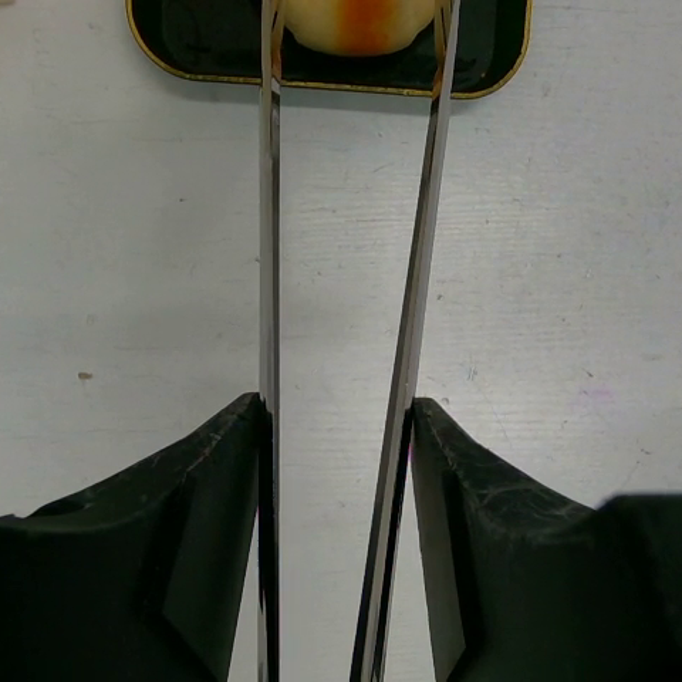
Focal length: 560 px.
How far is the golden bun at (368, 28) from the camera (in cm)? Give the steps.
Real size ≈ 6.1 cm
Endpoints: (287, 28), (424, 28)
Apparent size = 424 - 287 = 137 px
Distance = focal length × real size / apparent size = 560 × 6.1 / 137 = 24.9 cm
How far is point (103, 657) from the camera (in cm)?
6.4
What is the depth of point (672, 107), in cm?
29.0
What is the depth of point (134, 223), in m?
0.275
